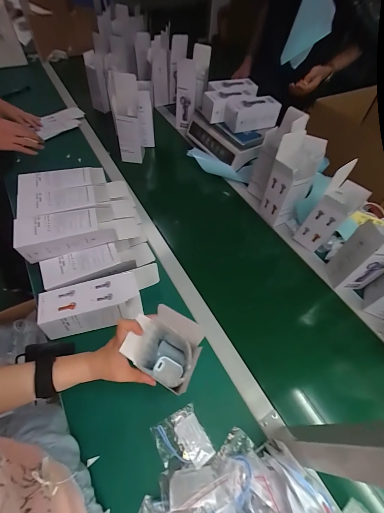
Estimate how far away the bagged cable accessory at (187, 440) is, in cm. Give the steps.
Opposite edges: (171, 414), (197, 468)
Physical size ~ 10.5 cm
Size in the image = sqrt((197 - 171)**2 + (468 - 414)**2) = 60 px
Focal length ~ 250 px
Distance = focal length * physical size / size in the image = 250 * 10.5 / 60 = 43.8 cm
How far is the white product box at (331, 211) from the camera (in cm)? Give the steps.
Opposite edges: (357, 159), (310, 251)
Physical size ~ 25.4 cm
Size in the image = sqrt((357 - 310)**2 + (251 - 159)**2) = 103 px
Distance = focal length * physical size / size in the image = 250 * 25.4 / 103 = 61.7 cm
